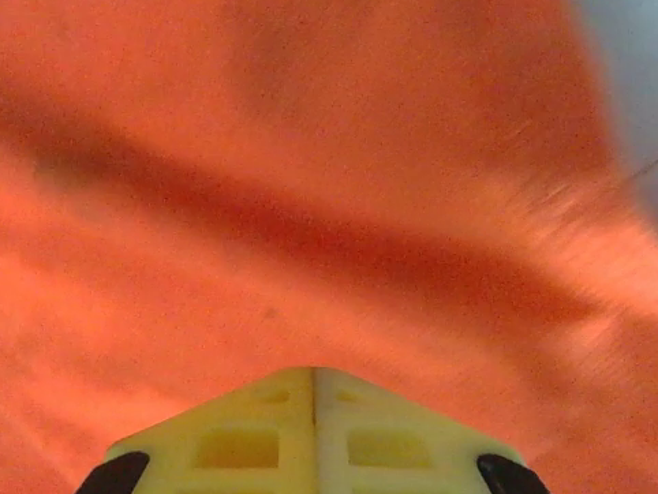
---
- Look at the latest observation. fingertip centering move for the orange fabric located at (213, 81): left by 2.5 centimeters, then up by 4.0 centimeters
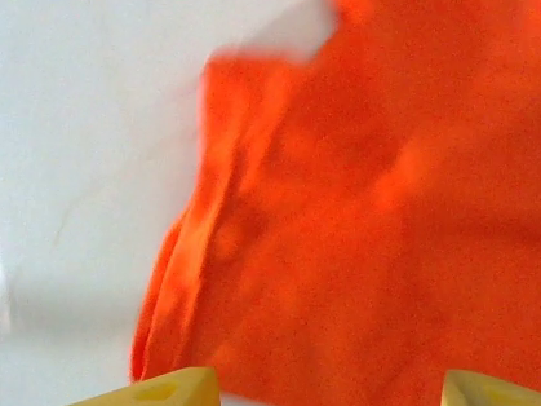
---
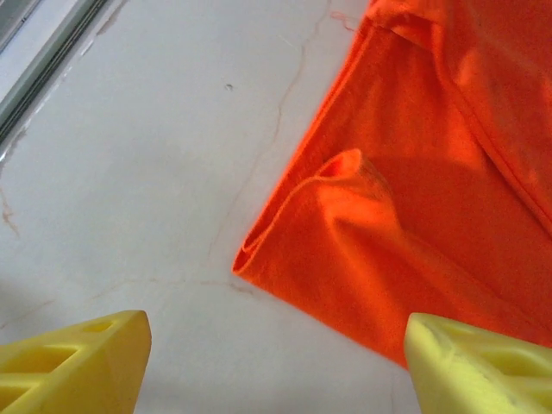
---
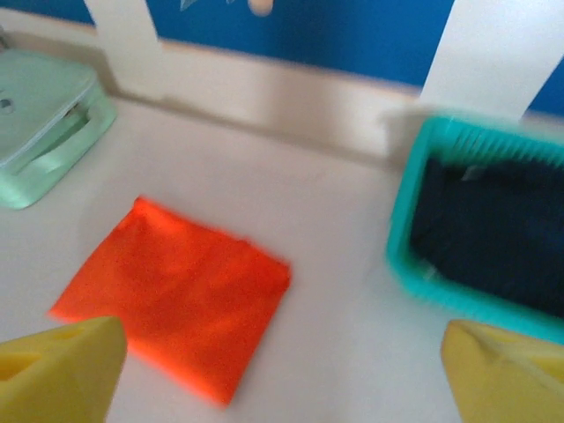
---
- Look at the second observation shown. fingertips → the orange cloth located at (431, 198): 14.2 centimeters
